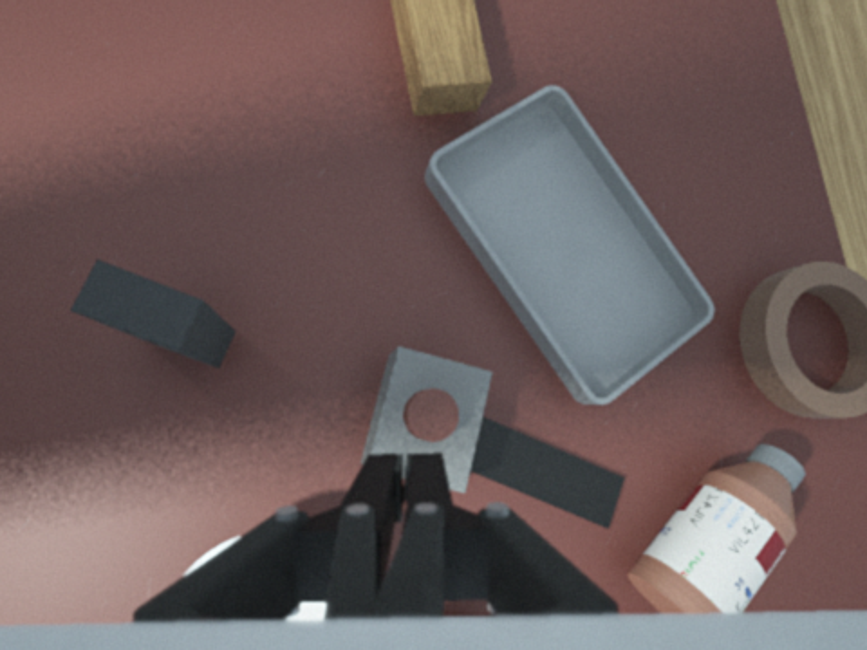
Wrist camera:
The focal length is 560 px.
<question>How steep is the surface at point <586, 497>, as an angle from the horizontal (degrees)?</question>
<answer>0</answer>
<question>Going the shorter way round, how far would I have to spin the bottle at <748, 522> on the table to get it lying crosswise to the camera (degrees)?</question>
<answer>45</answer>
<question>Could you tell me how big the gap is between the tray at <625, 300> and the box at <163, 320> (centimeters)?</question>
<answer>15.1</answer>
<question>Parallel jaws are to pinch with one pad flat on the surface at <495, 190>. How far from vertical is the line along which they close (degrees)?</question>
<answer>0</answer>
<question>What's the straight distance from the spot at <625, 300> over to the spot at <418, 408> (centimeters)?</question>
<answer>17.9</answer>
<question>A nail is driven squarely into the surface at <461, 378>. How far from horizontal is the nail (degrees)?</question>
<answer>90</answer>
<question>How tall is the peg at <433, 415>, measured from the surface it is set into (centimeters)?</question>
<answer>1.5</answer>
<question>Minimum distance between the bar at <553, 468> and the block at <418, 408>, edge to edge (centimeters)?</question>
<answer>0.7</answer>
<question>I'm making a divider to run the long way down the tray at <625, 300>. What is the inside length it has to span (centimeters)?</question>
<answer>18.3</answer>
